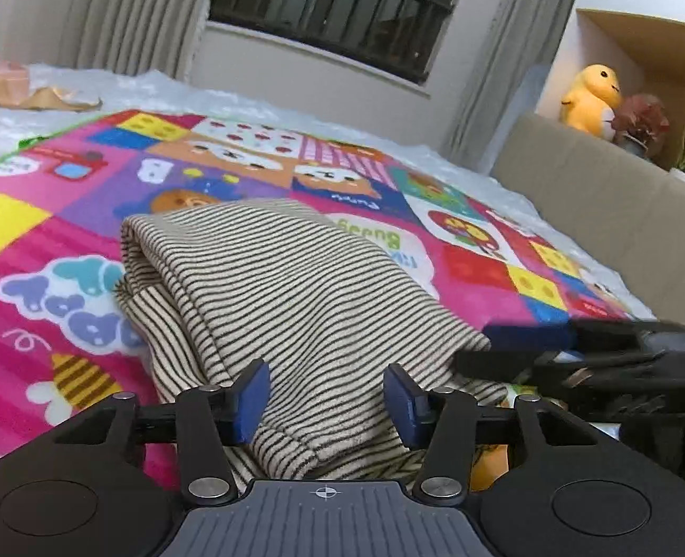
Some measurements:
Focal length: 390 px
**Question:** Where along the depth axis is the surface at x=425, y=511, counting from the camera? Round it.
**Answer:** It's 5 cm away.

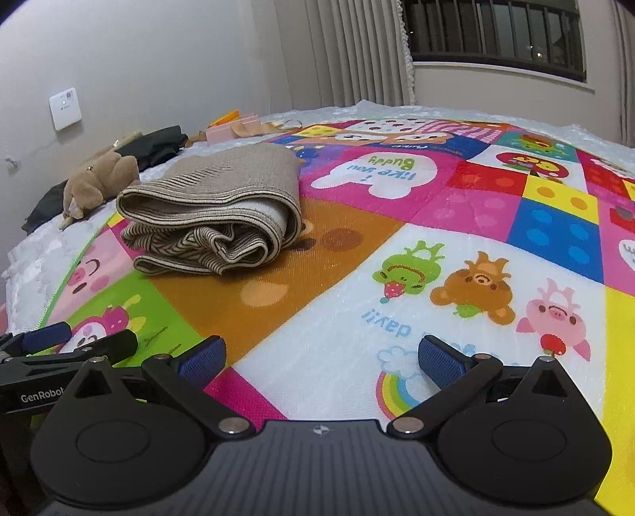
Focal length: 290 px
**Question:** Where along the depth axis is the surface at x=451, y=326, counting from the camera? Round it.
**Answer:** It's 16 cm away.

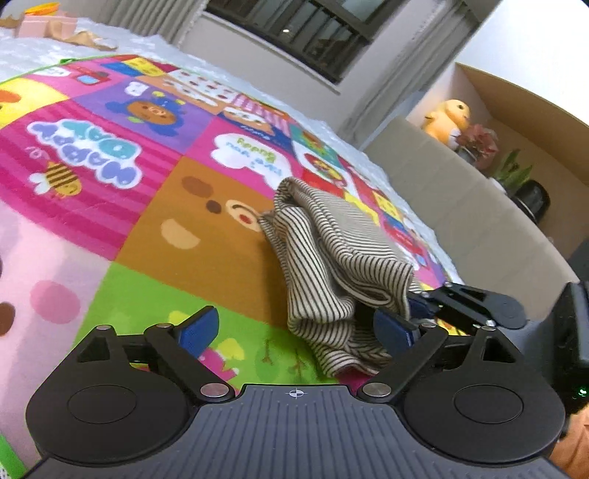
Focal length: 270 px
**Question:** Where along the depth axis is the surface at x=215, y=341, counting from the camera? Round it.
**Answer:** It's 17 cm away.

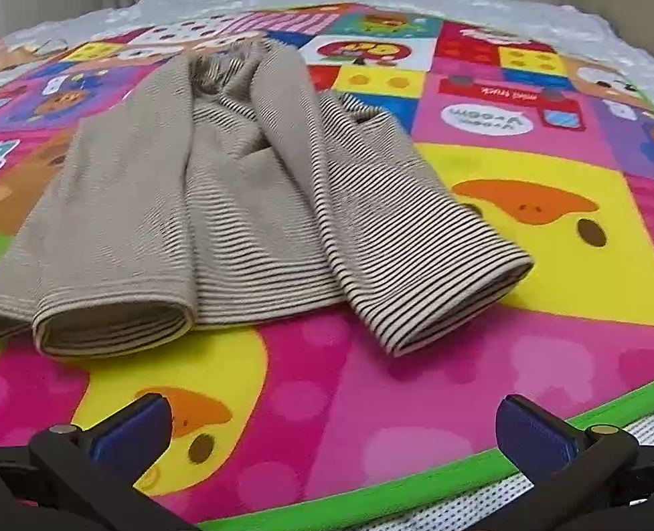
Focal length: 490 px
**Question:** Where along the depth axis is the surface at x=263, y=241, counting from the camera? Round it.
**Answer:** It's 28 cm away.

